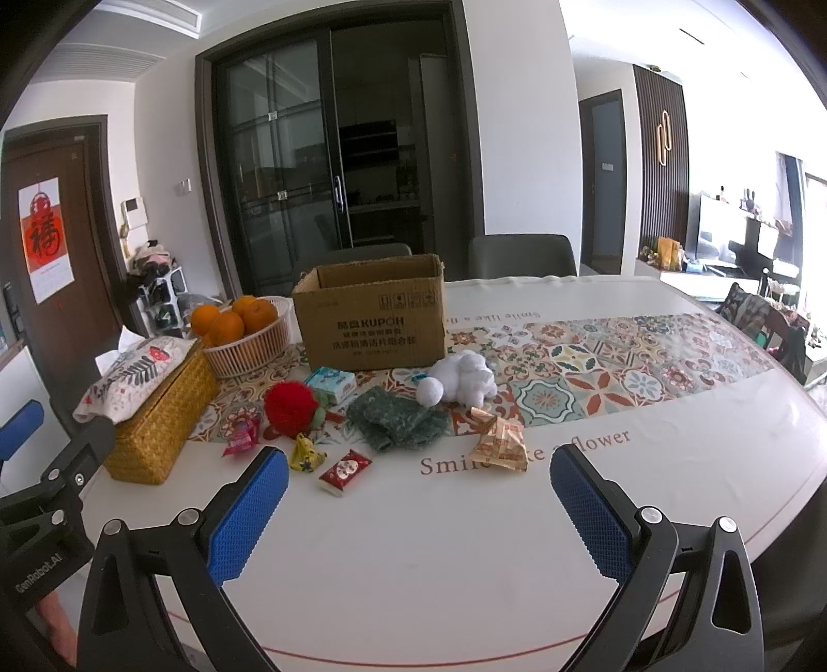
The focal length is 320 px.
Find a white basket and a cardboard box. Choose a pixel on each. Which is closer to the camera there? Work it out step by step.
White basket: at (231, 360), depth ≈ 52.1 cm
Cardboard box: at (377, 314), depth ≈ 46.9 cm
Comparison: 46.9 < 52.1
Closer to the camera: cardboard box
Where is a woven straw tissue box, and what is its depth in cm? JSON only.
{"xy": [150, 439], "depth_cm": 31.1}
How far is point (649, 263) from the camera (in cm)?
213.8
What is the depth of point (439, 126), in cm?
146.3
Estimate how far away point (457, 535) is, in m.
0.270
